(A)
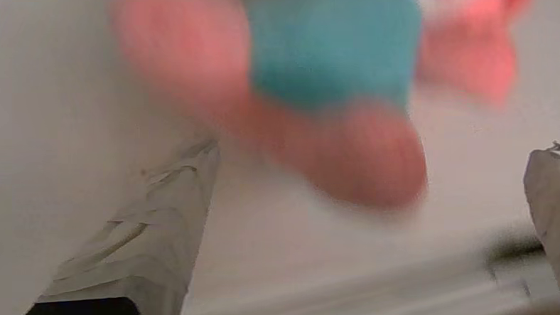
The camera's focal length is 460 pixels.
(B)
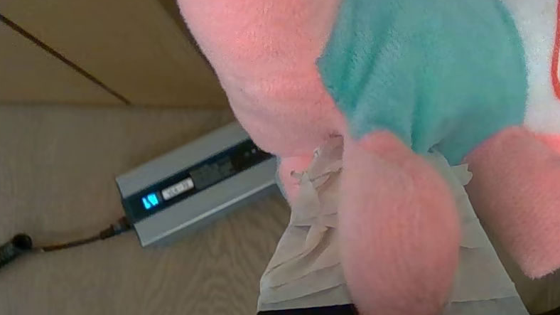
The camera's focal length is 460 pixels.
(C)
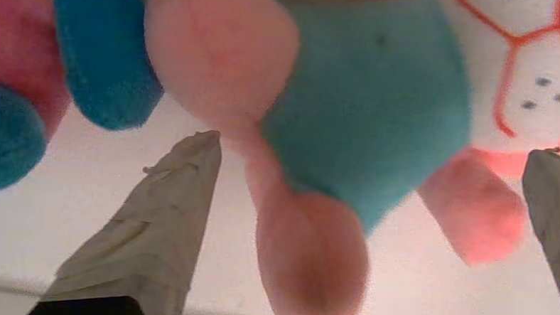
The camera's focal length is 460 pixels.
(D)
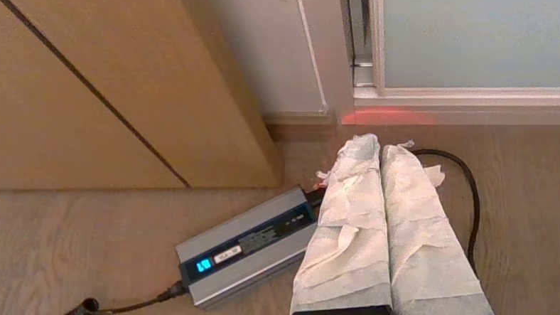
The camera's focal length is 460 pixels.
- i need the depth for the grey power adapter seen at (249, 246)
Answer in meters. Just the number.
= 0.720
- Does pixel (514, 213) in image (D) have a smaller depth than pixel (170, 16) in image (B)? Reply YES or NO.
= NO
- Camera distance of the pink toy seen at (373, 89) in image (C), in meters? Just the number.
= 0.165
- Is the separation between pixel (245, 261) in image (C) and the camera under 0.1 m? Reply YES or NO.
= NO
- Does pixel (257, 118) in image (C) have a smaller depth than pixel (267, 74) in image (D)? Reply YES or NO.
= YES
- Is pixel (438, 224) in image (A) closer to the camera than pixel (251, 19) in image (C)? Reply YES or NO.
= NO
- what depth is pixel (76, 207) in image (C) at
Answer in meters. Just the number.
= 0.220
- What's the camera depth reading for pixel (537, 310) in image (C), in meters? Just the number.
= 0.292
